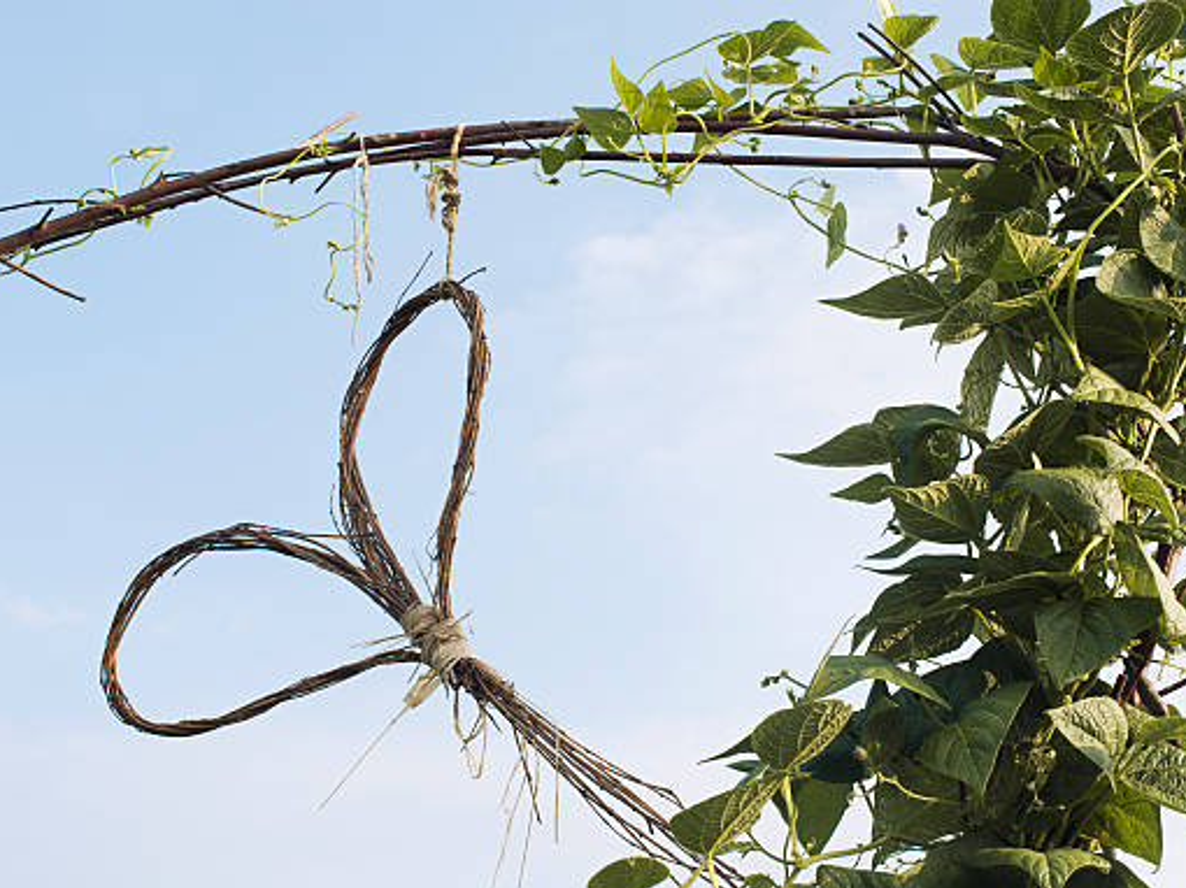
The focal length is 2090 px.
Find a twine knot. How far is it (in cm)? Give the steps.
Pixel: (433, 647)
Edges: (422, 703), (433, 607)
Span in pixels = sqrt((433 - 422)**2 + (703 - 607)**2) = 97 px
Physical span ~ 7.1 cm
Depth = focal length * physical span / span in pixels = 2090 * 7.1 / 97 = 153.0 cm
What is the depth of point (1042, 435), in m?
1.258
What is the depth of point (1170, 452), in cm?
128.8
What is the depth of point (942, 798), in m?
1.244
